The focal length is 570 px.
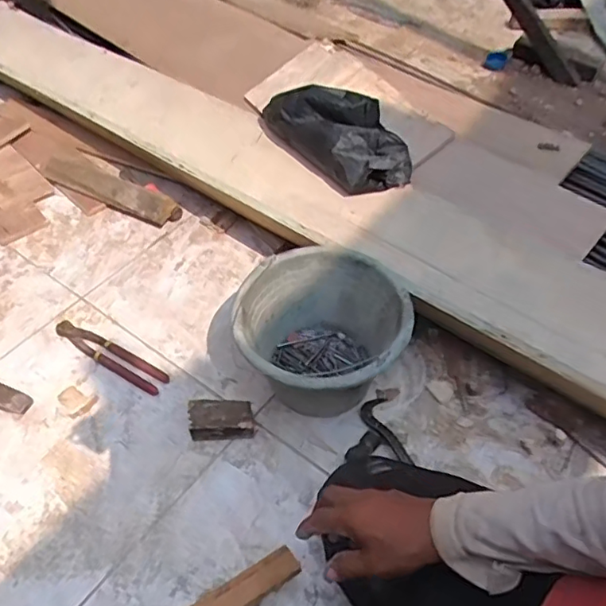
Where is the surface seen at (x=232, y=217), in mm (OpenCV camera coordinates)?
(-140, -170, 1130)

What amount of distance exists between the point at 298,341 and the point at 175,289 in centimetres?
25.8

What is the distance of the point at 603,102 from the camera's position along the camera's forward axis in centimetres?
142.4

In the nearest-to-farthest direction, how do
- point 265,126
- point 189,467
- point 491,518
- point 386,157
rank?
1. point 491,518
2. point 189,467
3. point 386,157
4. point 265,126

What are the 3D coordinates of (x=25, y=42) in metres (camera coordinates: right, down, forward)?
(-0.716, -0.673, 1.470)

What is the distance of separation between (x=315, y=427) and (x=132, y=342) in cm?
33.7

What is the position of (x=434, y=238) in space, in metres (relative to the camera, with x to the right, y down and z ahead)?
(0.229, -0.111, 0.988)

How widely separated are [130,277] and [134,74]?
1.823 feet

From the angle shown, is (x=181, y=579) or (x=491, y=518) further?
(x=181, y=579)

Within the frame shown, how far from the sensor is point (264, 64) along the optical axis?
1324 mm

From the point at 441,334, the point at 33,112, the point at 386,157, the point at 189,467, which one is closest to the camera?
the point at 189,467

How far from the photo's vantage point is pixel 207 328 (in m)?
0.94

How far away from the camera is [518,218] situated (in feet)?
3.23

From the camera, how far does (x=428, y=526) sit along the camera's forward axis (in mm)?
502

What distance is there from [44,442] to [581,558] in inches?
27.89

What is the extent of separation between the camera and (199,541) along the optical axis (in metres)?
0.74

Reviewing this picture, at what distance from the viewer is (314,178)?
1.06m

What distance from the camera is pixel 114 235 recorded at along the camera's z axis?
111.7 centimetres

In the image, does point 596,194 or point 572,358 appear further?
point 596,194

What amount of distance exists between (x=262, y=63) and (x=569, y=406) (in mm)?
993

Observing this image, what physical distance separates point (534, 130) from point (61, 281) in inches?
35.36

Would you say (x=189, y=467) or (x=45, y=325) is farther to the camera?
(x=45, y=325)

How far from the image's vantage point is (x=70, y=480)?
2.594 feet
